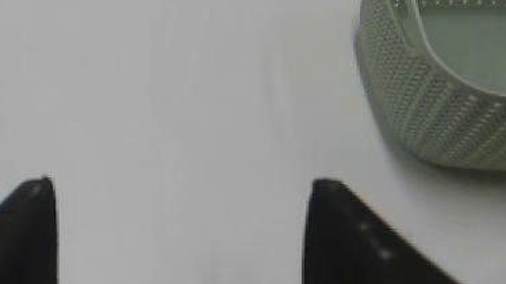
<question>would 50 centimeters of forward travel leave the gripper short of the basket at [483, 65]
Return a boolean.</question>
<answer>False</answer>
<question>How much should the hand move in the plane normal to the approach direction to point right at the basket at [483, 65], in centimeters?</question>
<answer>It's 19.8 centimeters right and 8.5 centimeters down.</answer>
